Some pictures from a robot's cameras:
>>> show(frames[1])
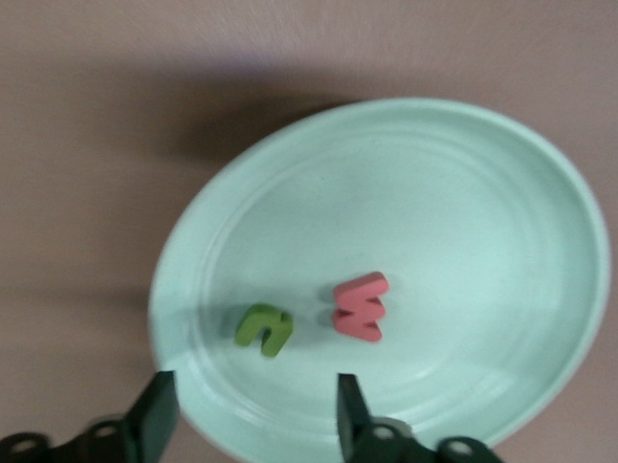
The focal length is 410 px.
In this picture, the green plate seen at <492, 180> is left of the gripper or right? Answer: Right.
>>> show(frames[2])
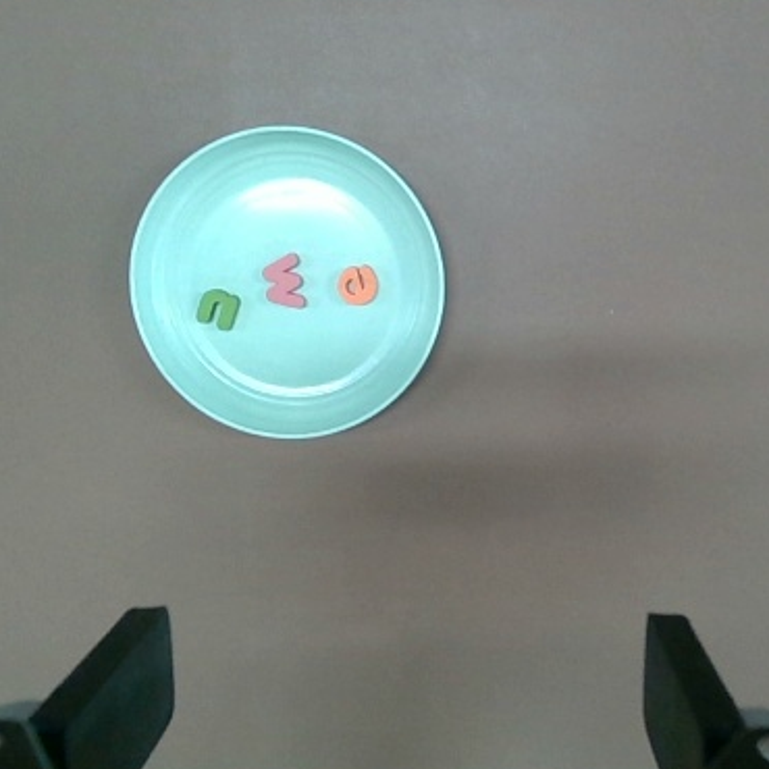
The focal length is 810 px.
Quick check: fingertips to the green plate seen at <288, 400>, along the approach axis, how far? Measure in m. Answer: About 0.371 m.
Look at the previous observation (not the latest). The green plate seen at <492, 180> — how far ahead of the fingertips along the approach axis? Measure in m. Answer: About 0.016 m.
